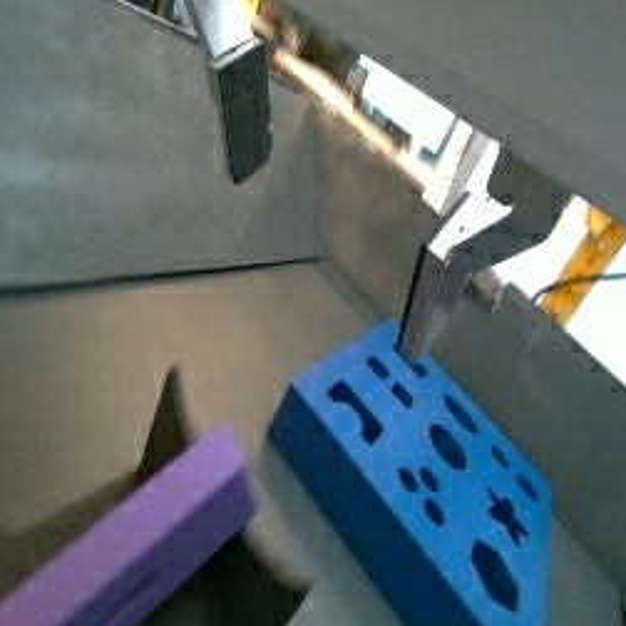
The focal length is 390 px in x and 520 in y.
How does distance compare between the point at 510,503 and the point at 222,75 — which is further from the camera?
the point at 510,503

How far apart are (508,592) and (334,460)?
15.7cm

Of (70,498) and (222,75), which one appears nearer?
(222,75)

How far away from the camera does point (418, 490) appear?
0.31 metres

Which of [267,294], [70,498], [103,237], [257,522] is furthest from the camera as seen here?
[267,294]

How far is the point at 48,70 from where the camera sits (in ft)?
1.06

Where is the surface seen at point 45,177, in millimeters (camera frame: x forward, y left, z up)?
(316, 222, 85)

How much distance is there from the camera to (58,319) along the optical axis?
30.3cm

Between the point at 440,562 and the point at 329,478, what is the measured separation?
0.303ft

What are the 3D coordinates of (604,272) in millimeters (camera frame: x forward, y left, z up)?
(516, -387, 41)

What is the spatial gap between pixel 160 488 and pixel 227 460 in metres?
0.03

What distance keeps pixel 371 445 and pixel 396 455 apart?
24 millimetres

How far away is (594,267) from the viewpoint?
0.52m

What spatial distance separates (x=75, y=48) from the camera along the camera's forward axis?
344 millimetres

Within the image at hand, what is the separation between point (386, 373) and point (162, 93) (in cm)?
33.1

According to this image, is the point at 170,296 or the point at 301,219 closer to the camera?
the point at 170,296

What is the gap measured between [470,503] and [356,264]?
0.35 m

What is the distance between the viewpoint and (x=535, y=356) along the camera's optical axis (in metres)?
0.51

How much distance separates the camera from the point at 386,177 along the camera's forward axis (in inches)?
23.84

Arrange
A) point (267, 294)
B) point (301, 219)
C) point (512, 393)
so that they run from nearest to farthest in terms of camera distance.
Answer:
point (267, 294), point (512, 393), point (301, 219)

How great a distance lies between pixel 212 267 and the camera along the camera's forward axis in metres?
0.45

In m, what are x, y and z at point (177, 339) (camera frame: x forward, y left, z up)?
(0.359, 0.126, -0.018)

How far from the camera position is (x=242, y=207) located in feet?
1.64
